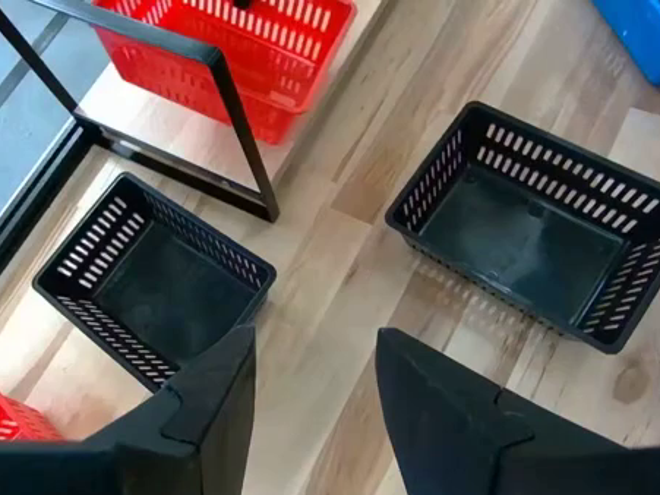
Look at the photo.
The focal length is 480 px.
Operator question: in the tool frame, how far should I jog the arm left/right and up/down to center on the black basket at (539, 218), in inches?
right: 7.2 inches, down: 1.2 inches
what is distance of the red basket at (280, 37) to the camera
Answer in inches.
approx. 14.6 inches
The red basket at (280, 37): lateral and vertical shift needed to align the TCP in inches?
left: 0.5 inches, up: 3.9 inches
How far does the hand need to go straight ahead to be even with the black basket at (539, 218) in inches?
approx. 9.8 inches
